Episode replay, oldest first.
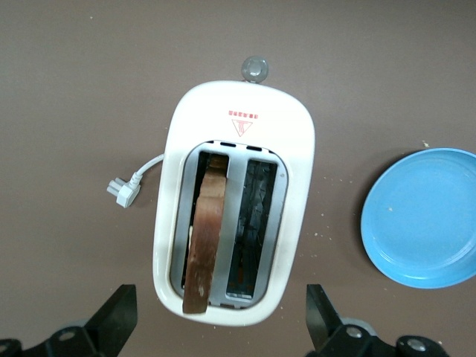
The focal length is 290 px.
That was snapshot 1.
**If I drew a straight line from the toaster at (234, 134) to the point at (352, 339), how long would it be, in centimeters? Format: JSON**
{"result_cm": 17.1}

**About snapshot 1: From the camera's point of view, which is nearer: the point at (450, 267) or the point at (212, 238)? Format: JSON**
{"result": "point at (212, 238)"}

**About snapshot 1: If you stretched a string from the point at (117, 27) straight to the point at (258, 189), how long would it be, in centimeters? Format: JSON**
{"result_cm": 29.6}

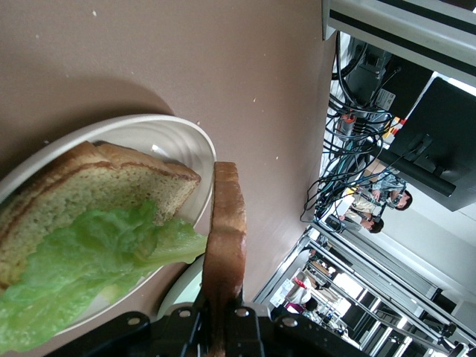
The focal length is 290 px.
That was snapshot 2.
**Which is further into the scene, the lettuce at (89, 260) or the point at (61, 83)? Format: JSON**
{"result": "lettuce at (89, 260)"}

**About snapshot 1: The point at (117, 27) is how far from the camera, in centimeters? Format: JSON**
{"result_cm": 37.2}

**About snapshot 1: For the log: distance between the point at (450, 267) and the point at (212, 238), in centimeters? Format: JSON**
{"result_cm": 39.5}

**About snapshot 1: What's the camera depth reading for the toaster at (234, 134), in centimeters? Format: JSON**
{"result_cm": 23.5}

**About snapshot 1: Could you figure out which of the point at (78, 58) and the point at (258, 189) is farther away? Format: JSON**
{"result": "point at (78, 58)"}

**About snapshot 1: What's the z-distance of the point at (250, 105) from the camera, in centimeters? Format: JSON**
{"result_cm": 23.1}

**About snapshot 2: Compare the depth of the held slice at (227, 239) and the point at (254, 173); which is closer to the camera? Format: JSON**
{"result": "held slice at (227, 239)"}

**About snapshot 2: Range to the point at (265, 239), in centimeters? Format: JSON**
{"result_cm": 78.9}

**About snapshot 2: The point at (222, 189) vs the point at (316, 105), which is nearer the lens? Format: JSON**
{"result": "point at (222, 189)"}

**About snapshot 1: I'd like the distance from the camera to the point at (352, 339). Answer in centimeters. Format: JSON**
{"result_cm": 9.9}

